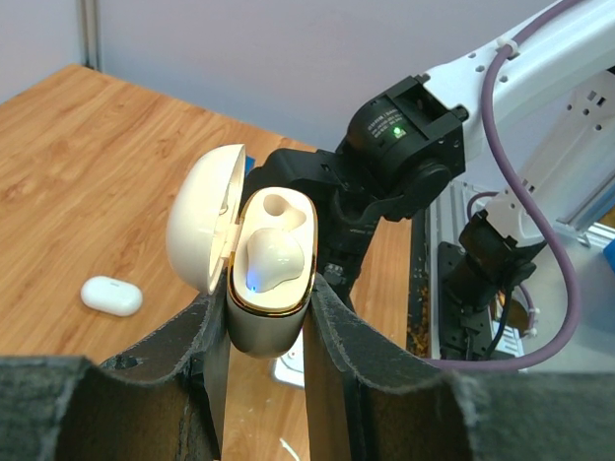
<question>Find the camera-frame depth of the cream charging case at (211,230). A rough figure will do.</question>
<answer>approximately 10 cm</answer>
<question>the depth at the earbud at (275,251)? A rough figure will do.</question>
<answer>approximately 11 cm</answer>
